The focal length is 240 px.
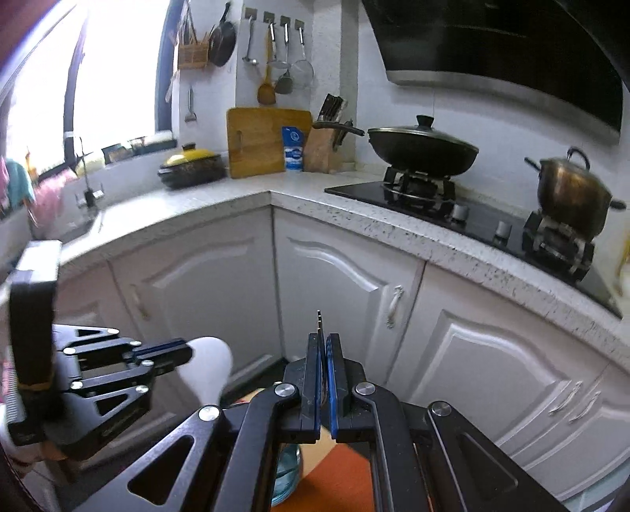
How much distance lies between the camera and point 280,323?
2.995 feet

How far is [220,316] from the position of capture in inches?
27.21

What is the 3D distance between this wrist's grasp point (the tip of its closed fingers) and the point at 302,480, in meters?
0.289

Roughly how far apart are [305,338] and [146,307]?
52.2cm

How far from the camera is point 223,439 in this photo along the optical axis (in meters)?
0.061

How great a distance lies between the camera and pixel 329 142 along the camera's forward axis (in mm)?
825

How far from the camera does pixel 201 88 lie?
716mm

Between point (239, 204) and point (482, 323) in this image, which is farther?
point (239, 204)

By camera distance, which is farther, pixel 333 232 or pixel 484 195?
pixel 484 195

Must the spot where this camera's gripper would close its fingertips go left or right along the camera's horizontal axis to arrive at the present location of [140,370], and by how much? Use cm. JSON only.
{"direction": "left", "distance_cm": 12.8}

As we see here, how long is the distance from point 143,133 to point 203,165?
45.2 centimetres

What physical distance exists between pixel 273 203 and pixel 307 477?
616 mm

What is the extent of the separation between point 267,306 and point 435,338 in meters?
0.563

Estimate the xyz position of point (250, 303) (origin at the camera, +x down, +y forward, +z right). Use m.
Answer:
(0.079, 0.764, -0.216)

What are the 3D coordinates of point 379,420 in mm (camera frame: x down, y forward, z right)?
(43, 64, 19)

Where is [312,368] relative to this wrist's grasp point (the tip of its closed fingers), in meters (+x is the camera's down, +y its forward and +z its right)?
(0.000, -0.035, -0.003)

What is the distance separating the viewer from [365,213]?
0.450 m

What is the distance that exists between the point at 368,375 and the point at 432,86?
1.043m

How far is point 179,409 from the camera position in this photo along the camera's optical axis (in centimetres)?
68.3

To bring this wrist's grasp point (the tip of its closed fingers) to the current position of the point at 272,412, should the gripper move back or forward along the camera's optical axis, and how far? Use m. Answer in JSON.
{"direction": "back", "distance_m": 0.062}

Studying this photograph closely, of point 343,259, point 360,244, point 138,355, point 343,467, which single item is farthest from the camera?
point 343,259

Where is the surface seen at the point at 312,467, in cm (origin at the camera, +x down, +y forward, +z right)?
(28.0, 28.3, -0.8)

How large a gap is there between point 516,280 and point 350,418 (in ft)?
1.151

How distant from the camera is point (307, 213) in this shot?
0.544 meters

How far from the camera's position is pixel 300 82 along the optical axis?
79.1cm

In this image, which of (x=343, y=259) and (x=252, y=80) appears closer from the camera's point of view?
(x=343, y=259)

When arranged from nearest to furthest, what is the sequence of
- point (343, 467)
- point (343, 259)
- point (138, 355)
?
point (138, 355)
point (343, 467)
point (343, 259)
